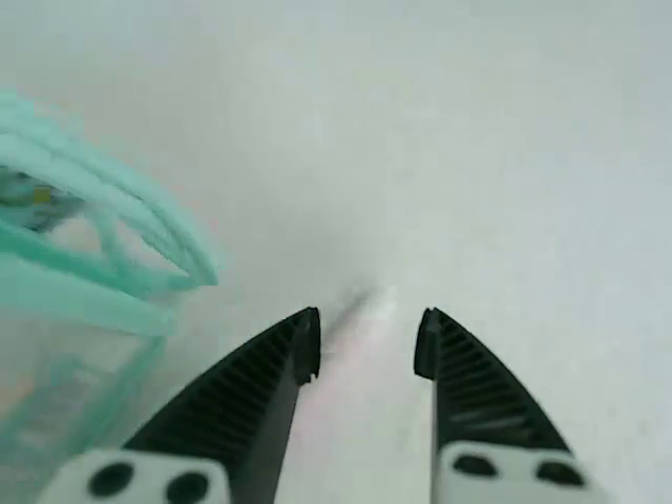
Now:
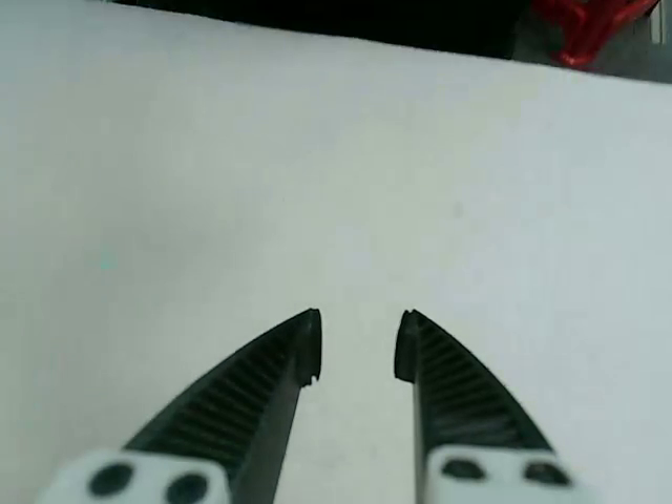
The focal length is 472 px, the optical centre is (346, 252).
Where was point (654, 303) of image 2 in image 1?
out of view
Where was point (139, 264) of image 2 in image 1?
[363, 179]
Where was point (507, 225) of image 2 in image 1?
out of view
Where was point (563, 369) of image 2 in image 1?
out of view
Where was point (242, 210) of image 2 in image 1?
[518, 141]
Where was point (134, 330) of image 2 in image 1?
[341, 268]
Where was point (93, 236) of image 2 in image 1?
[310, 127]
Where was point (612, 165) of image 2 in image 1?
out of view
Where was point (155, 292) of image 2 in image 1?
[378, 224]
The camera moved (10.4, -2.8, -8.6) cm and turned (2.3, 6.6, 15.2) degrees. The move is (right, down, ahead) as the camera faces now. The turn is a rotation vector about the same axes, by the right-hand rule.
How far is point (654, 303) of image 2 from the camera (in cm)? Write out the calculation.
Match in image 1: out of view, so can't triangulate
Depth by eye ≈ 29.6 cm
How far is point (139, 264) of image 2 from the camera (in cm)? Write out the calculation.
Match in image 1: (363, 179)
Lens distortion: small
Without the rotation = (363, 179) rotated by (-2.3, -6.6, -15.2) degrees = (292, 203)
Shift in x = 292 − 139 = 153 px
Pixels from centre = 292 − 346 = -54 px
Depth = (focal length × move right − pixels from centre × move ahead) ÷ shift = (472 × 10.4 − (-54) × (-8.6)) ÷ 153 = (4908.8 − 464.4) ÷ 153 = 4444.4 ÷ 153 = 29.0 cm
